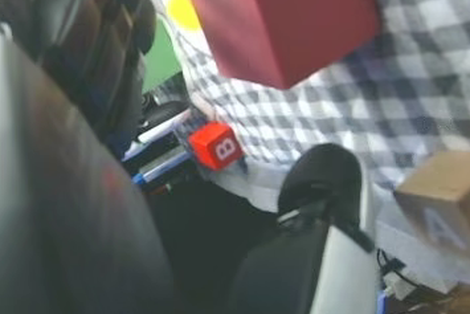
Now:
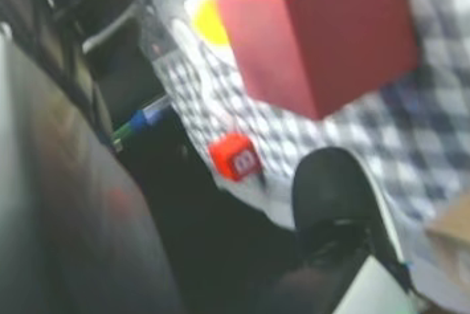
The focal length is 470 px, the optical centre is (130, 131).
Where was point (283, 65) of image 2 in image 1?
[251, 36]
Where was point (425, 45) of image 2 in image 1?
[385, 14]
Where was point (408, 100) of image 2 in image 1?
[373, 69]
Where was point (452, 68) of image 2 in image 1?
[410, 33]
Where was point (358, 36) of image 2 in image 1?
[320, 5]
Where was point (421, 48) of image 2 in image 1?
[382, 17]
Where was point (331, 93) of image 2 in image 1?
[297, 61]
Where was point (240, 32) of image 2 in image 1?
[209, 8]
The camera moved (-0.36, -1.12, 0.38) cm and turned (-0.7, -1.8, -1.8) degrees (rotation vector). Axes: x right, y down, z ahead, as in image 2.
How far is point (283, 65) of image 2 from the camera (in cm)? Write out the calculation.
Match in image 1: (251, 36)
Lens distortion: small
With the camera's turn undone = (251, 36) rotated by (0.7, 1.8, 1.8) degrees = (270, 33)
Disparity in y = 33 − 65 = -32 px
Pixels from centre = 33 − 131 = -98 px
Depth = (focal length × move down − pixels from centre × move ahead) / disparity = (470 × (-1.12) − (-98) × 0.38) / (-32) = (-526.4 − (-37.24)) / (-32) = -489.16 / (-32) = 15.3 cm
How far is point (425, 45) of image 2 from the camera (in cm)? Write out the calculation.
Match in image 1: (385, 14)
Lens distortion: too large to triangulate
Depth ≈ 14.9 cm
